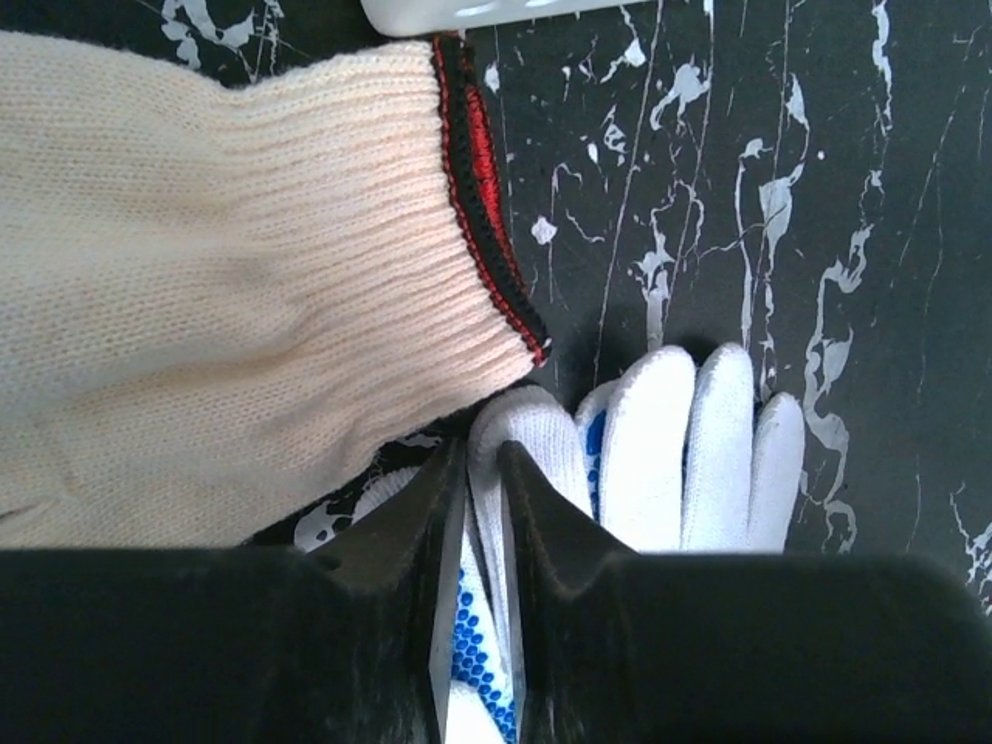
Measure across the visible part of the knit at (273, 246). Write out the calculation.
Actual size: about 8.7 cm
Endpoints: (273, 79), (273, 521)
Size in the image = 521 - 79 = 442 px
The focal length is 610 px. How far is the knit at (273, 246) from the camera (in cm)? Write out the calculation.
Distance = focal length * actual size / size in the image = 610 * 8.7 / 442 = 12.0 cm
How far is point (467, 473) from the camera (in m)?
0.151
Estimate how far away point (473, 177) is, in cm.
12.6
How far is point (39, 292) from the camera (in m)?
0.090
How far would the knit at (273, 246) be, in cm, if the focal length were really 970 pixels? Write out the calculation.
Distance = focal length * actual size / size in the image = 970 * 8.7 / 442 = 19.1 cm
